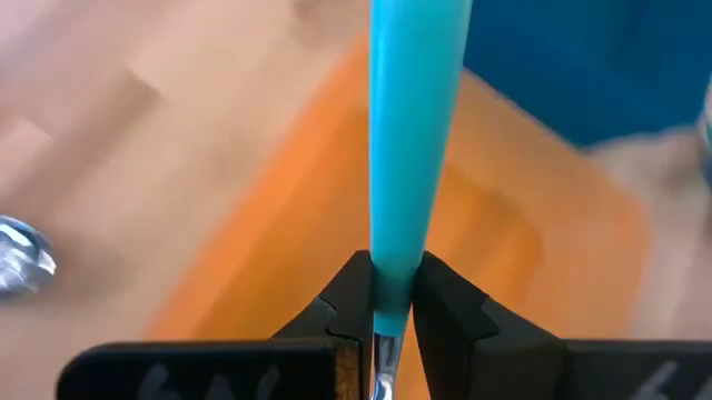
Estimate how far from the lens the spot at pixel (561,210) is. No need to be exact.
Answer: The spot at pixel (561,210) has a depth from the camera of 25 cm.
Estimate the camera's range to the spot at pixel (515,132). No need to be exact.
Answer: From the lens, the spot at pixel (515,132) is about 26 cm away.
For this image, determine the depth of the spot at pixel (107,145). No need to be exact.
Answer: In camera coordinates, the spot at pixel (107,145) has a depth of 19 cm.
